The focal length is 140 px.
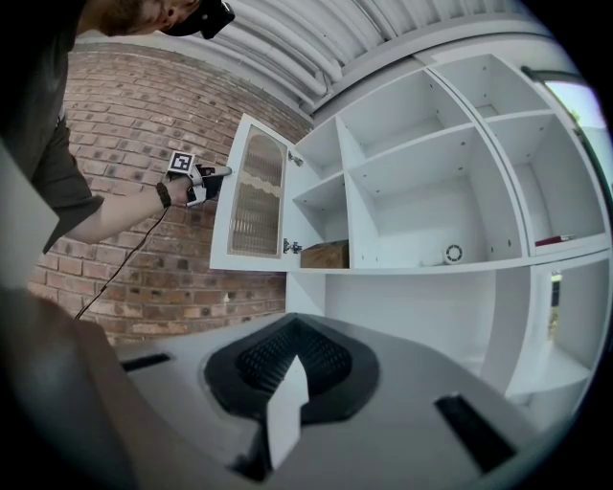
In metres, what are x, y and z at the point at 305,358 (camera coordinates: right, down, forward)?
(0.002, 0.083, 0.089)

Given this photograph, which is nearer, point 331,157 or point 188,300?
point 188,300

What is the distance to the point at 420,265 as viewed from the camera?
0.420 metres

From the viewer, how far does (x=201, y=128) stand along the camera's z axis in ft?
1.559

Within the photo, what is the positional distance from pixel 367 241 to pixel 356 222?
8.4 cm

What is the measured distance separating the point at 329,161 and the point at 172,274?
0.917 m

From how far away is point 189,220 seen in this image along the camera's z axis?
453 millimetres

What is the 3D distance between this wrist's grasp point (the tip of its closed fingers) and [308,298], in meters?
0.563

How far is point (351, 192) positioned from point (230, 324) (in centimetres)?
67.0

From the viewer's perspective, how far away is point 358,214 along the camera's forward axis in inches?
16.86

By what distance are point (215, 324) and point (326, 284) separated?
1.752ft

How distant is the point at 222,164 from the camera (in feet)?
1.806

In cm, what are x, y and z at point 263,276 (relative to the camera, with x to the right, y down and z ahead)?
(-17.7, 14.6, 64.6)

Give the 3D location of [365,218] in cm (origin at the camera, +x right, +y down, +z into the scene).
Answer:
(21.3, -8.7, 46.1)

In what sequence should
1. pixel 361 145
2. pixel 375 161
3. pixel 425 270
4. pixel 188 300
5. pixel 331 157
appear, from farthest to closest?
pixel 331 157 > pixel 361 145 > pixel 188 300 > pixel 375 161 > pixel 425 270

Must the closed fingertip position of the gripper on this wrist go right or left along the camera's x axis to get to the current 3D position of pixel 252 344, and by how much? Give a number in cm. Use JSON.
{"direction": "left", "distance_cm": 1.9}

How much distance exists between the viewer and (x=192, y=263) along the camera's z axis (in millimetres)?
449

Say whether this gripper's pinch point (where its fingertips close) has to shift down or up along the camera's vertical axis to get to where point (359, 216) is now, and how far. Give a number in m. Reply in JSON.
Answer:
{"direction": "up", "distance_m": 0.140}

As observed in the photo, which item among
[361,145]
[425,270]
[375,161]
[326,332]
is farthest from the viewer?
[361,145]

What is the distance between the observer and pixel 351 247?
15.28 inches

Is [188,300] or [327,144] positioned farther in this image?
[327,144]

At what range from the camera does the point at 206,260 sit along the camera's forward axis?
0.486 m

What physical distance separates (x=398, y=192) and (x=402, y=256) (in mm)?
252

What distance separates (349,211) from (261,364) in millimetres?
412

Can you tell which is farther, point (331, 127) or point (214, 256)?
point (331, 127)

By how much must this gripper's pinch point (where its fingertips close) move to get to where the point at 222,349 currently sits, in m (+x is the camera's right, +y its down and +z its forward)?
(-0.033, 0.000, -0.049)

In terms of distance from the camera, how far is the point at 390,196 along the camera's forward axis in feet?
1.714
